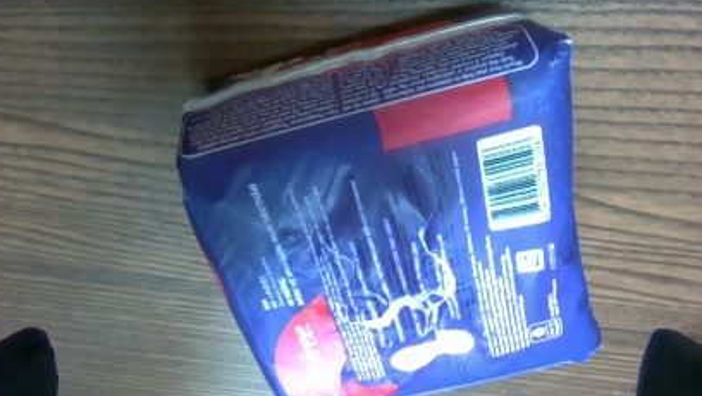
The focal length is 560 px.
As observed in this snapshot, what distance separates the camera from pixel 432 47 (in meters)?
0.167

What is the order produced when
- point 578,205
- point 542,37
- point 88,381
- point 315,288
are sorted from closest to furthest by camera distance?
point 542,37 → point 315,288 → point 578,205 → point 88,381

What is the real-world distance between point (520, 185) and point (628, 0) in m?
0.087

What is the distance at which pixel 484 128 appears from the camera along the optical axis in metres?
0.157

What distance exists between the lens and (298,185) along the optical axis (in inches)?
6.44

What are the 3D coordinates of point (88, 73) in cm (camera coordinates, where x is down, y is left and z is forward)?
(-4.6, 9.8, 20.3)

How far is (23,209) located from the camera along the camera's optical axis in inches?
9.18

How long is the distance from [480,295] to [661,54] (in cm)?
11.3

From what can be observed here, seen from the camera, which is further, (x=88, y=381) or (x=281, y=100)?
(x=88, y=381)

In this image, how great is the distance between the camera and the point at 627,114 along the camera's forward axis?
219 millimetres

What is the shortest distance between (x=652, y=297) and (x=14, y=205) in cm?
29.0

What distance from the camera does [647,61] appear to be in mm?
207

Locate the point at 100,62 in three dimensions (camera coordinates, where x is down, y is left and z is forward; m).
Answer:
(-0.050, 0.092, 0.201)

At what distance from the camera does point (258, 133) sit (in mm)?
162

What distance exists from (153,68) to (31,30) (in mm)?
44

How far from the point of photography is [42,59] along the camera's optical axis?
0.654 ft

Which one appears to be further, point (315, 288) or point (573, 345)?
point (573, 345)

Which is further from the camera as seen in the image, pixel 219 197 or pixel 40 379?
pixel 219 197

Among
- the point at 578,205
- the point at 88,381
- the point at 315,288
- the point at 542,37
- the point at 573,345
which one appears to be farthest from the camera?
the point at 88,381

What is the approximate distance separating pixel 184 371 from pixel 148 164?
0.390 feet

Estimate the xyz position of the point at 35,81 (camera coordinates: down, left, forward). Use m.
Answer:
(-0.044, 0.119, 0.204)

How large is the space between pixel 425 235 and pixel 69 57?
5.64 inches

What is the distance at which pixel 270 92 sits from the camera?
0.172 meters
